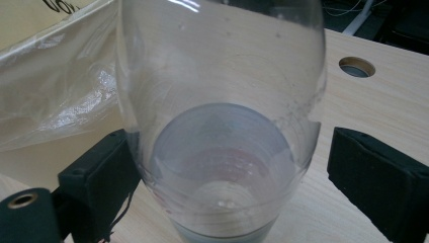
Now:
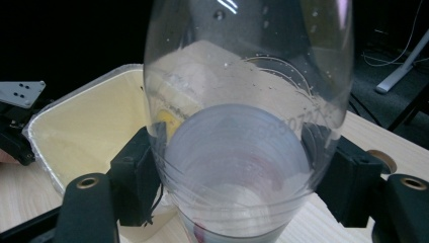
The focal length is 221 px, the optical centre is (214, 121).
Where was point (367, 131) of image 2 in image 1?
[339, 41]
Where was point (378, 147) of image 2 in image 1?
[354, 54]
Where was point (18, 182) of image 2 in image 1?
out of view
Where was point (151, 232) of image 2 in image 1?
hidden
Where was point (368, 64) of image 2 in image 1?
[330, 15]
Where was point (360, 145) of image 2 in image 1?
[334, 55]
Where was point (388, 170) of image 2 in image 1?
[367, 74]
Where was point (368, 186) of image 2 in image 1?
on the gripper
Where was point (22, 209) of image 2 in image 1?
out of view
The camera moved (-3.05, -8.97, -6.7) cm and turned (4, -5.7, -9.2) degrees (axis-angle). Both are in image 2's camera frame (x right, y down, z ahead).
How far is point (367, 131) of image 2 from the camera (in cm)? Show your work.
In image 1: (339, 41)
Lens distortion: small
With the camera's turn undone = (339, 41) rotated by (-4, 5.7, 9.2) degrees = (378, 77)
Parallax in y = 77 - 131 = -54 px
Pixels from centre = 77 - 121 = -44 px
Depth = (focal length · move down - pixels from centre · move ahead) / parallax = (221 · (-8.97) - (-44) · (-6.7)) / (-54) = (-1982.37 - 294.8) / (-54) = -2277.17 / (-54) = 42.2 cm
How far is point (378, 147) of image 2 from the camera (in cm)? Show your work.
In image 1: (354, 54)
Lens distortion: small
With the camera's turn undone = (354, 54) rotated by (-4, 5.7, 9.2) degrees = (393, 92)
Parallax in y = 92 - 147 = -55 px
Pixels from centre = 92 - 121 = -29 px
Depth = (focal length · move down - pixels from centre · move ahead) / parallax = (221 · (-8.97) - (-29) · (-6.7)) / (-55) = (-1982.37 - 194.3) / (-55) = -2176.67 / (-55) = 39.6 cm
